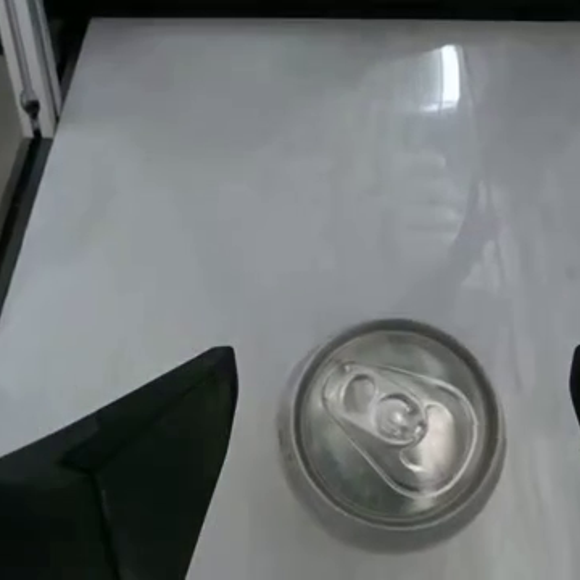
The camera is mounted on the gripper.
Prompt: Estimate the straight-line distance from the gripper tips to the silver can.
Response: roughly 1.2 inches

